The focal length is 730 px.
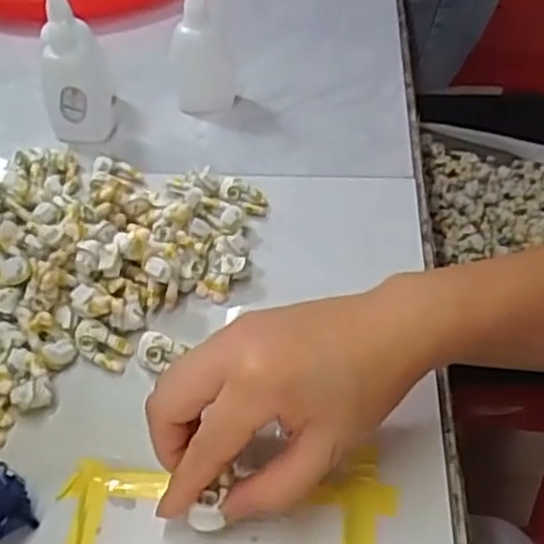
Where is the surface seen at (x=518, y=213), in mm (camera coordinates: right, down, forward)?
(266, -63, 784)

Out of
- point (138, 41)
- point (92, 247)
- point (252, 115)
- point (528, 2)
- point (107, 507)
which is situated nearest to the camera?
point (107, 507)

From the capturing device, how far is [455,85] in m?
1.22

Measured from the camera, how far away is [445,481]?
1.109 ft

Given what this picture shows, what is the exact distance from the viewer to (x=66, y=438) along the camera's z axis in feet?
1.18

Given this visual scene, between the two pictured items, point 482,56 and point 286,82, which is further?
point 482,56

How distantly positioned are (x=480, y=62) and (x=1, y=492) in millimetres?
1093

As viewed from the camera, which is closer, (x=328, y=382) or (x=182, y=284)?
(x=328, y=382)

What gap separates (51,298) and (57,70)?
18.8 centimetres

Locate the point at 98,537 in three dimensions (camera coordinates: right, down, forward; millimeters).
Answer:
(-76, 116, 316)

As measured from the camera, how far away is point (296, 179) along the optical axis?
499mm

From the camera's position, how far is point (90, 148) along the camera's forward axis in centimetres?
53.2

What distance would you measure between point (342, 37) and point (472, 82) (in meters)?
0.66

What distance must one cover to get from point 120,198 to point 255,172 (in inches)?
4.07

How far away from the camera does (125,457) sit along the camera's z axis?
34.7 centimetres

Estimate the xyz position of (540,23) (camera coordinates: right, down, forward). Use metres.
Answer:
(0.437, -0.403, 1.196)

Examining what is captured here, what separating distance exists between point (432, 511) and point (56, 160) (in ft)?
1.08

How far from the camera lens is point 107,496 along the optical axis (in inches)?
12.99

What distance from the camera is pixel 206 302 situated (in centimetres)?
41.6

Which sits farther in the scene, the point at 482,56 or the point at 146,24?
the point at 482,56

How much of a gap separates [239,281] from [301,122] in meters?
0.17

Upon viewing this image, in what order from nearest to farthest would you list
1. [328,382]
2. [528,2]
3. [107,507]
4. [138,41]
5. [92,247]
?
[328,382]
[107,507]
[92,247]
[138,41]
[528,2]

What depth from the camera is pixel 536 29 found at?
3.931 feet
